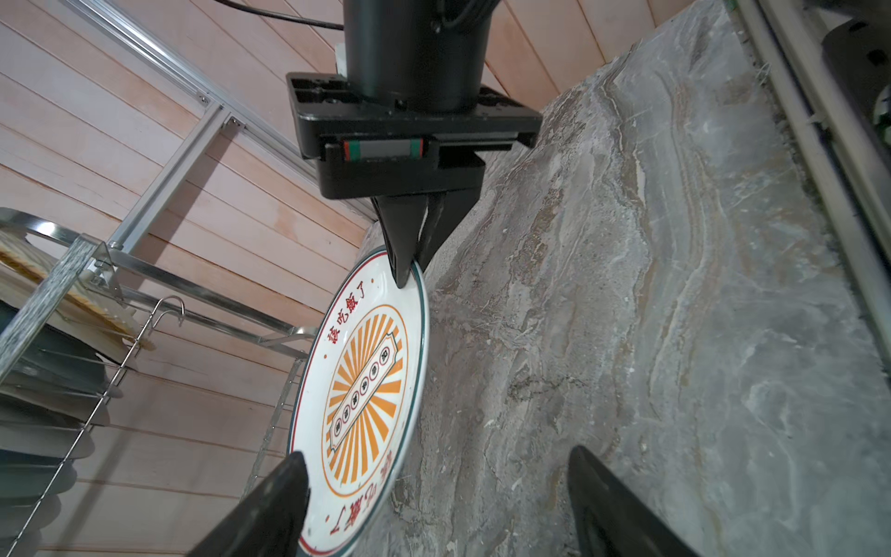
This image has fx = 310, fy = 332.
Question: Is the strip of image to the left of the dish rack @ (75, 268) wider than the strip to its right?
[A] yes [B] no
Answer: B

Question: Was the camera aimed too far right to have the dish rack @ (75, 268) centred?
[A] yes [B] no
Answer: A

